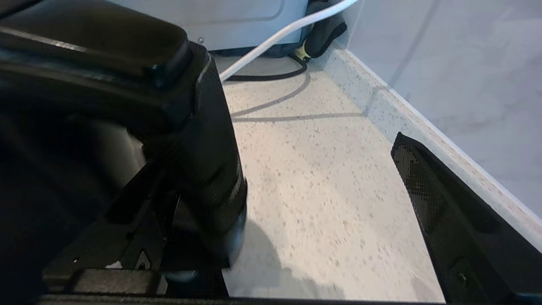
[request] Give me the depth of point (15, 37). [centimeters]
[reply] about 6 centimetres
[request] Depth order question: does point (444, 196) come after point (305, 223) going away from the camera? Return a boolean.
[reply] false
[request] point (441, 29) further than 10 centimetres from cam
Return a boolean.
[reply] true
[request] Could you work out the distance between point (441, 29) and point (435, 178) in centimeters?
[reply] about 26 centimetres
